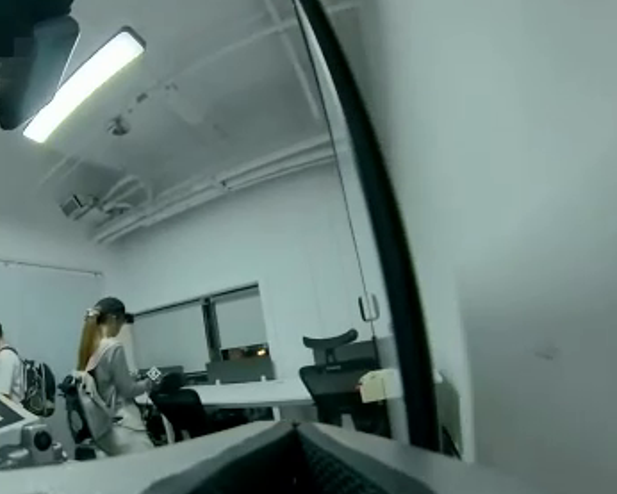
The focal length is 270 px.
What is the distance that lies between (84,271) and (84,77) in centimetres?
253.6

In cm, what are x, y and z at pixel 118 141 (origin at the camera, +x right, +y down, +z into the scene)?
(-206.8, -122.8, 255.7)

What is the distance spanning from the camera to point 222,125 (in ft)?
9.363

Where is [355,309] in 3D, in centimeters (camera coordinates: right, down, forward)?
(48.7, 63.0, 266.7)

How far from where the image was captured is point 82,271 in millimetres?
2855

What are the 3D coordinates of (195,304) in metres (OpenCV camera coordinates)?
(-1.389, 0.676, 3.073)

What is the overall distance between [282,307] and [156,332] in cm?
178.6

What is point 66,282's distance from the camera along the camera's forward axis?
2.609 meters

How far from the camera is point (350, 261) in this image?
2.816 metres

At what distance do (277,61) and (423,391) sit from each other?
9.679 ft

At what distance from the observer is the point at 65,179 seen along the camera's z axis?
2612mm

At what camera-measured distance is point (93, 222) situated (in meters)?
3.135

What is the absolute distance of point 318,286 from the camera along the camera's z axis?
280.4cm

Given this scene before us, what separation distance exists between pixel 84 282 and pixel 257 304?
2340 mm

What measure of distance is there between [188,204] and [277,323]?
5.932 ft

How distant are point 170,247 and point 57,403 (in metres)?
2.297

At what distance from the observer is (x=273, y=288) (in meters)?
2.888

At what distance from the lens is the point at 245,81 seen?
2.487 meters
